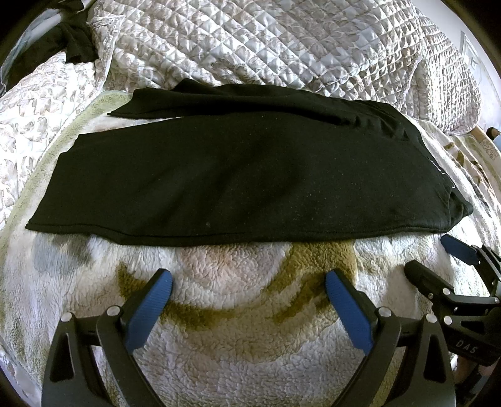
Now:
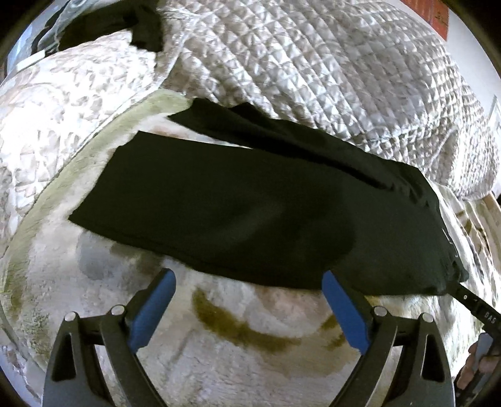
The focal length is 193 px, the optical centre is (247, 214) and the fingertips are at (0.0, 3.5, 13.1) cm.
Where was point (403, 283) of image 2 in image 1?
[385, 220]
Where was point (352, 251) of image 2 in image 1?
[304, 190]
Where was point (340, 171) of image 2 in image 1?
[287, 114]
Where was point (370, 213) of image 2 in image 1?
[326, 148]
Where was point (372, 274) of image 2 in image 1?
[334, 214]
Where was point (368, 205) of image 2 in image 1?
[323, 140]
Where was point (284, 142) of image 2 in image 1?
[221, 101]
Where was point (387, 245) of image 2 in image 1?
[355, 179]
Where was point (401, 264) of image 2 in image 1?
[379, 198]
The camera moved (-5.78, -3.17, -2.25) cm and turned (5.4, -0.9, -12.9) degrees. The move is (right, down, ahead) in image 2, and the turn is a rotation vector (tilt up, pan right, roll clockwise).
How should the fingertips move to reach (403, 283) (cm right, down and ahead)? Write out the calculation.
In image 1: (385, 220)
Lens distortion: too large to triangulate
Estimated depth ≈ 14.7 cm
Right of the camera ≈ 16.9 cm
Down from the camera ≈ 7.4 cm
Offset = (right, down, depth) − fingertips = (16.9, 7.4, 14.7) − (0.0, 3.5, 13.1) = (16.9, 3.9, 1.6) cm
Is that point where the fingertips would close? no
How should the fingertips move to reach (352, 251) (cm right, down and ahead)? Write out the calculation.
In image 1: (304, 190)
Lens distortion: too large to triangulate
Estimated depth ≈ 16.5 cm
Right of the camera ≈ 10.2 cm
Down from the camera ≈ 3.6 cm
Offset = (right, down, depth) − fingertips = (10.2, 3.6, 16.5) − (0.0, 3.5, 13.1) = (10.2, 0.1, 3.4) cm
Is that point where the fingertips would close? no
